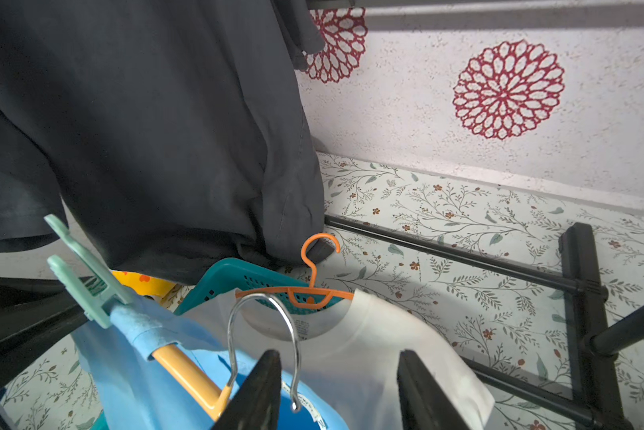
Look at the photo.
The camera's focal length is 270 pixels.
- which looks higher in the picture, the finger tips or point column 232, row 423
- the finger tips
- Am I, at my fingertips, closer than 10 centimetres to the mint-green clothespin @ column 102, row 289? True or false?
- false
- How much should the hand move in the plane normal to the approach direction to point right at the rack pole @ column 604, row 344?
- right by 30.9 centimetres, down by 18.0 centimetres
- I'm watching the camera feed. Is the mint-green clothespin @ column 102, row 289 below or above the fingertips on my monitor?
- above
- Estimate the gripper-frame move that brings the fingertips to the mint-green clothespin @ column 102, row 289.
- left by 16.0 centimetres, down by 3.4 centimetres, forward by 7.4 centimetres
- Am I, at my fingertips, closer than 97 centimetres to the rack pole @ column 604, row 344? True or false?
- true
